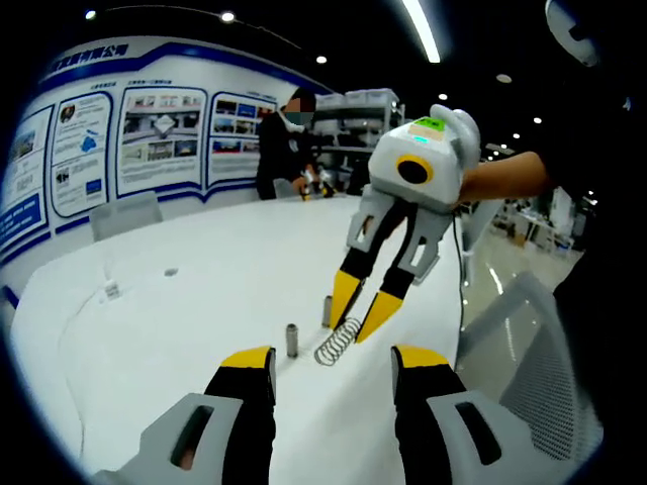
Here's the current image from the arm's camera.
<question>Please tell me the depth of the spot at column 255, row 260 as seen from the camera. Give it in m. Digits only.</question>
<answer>0.534</answer>
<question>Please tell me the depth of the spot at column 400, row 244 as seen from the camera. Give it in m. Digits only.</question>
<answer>0.751</answer>
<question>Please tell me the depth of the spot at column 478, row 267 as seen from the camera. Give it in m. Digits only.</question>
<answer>2.298</answer>
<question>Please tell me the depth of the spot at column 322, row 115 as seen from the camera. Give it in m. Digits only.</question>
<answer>2.615</answer>
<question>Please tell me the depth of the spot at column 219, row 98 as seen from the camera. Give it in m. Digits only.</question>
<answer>1.667</answer>
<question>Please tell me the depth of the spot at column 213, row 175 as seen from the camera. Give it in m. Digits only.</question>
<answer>1.992</answer>
